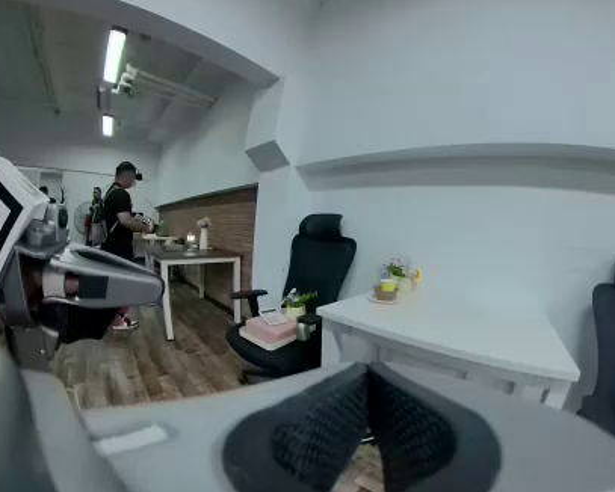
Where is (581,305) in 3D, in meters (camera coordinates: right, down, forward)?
(1.148, 0.264, 0.514)

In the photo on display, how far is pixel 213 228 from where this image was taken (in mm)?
2974

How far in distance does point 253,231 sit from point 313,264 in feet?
3.374

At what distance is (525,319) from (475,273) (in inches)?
13.20

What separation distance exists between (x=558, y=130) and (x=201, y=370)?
252.3cm

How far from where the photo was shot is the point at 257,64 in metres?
1.415

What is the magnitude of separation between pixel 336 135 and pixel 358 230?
60.8cm

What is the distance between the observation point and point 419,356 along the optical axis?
0.547 meters

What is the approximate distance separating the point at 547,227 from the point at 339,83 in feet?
4.852

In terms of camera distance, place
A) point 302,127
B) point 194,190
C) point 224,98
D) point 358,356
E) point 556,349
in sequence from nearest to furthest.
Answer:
point 556,349 < point 358,356 < point 302,127 < point 224,98 < point 194,190

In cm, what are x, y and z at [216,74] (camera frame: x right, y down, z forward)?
(-143.3, -242.7, 292.2)

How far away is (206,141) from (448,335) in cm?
351.0

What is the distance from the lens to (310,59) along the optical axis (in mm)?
1550

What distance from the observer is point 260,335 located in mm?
1173

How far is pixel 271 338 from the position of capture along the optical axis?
112.8 cm

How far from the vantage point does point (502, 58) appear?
2.068 ft

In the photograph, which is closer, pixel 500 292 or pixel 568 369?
pixel 568 369

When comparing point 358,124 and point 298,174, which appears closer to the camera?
point 358,124

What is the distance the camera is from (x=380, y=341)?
0.649 metres

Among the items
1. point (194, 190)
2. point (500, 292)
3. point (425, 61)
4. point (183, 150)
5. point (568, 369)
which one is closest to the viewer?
point (568, 369)

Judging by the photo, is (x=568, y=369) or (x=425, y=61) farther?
(x=425, y=61)

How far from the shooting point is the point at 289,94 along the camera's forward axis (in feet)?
4.832

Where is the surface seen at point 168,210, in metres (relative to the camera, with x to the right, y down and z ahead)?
(-2.994, -0.746, 4.785)
